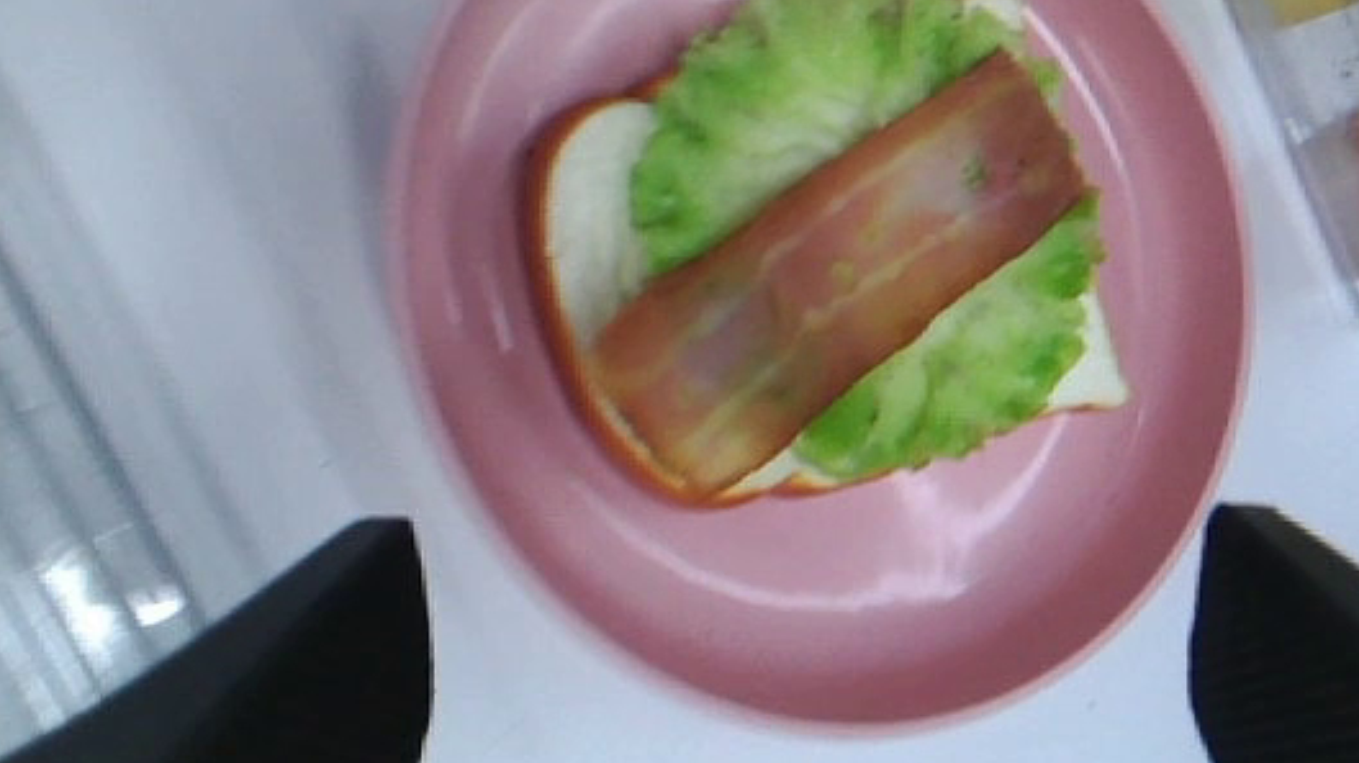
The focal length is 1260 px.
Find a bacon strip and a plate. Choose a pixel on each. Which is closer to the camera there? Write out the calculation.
Bacon strip: at (751, 335), depth ~ 26.7 cm
Plate: at (905, 594), depth ~ 30.4 cm
Depths: 26.7 < 30.4
Answer: bacon strip
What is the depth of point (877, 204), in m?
0.281
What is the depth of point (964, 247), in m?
0.290
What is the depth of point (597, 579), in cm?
27.2
